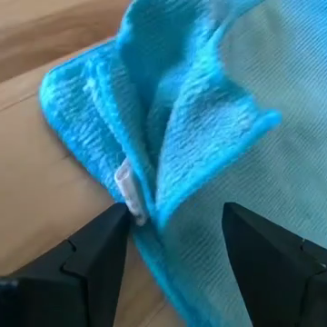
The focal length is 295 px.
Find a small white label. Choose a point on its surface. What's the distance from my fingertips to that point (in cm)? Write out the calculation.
Where the fingertips would meet: pixel (180, 217), depth ~ 11.0 cm
Small white label: pixel (130, 193), depth ~ 9.2 cm
Forward = object depth - fingertip depth = 9.2 - 11.0 = -1.8 cm
Right of the fingertips ~ -1.7 cm
Down from the fingertips ~ -1.1 cm
Straight-line distance = sqrt(forward**2 + right**2 + down**2) = sqrt((-1.8)**2 + (-1.7)**2 + (-1.1)**2) = 2.7 cm
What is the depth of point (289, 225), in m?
0.136
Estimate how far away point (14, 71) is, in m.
0.099
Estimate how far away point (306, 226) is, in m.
0.143
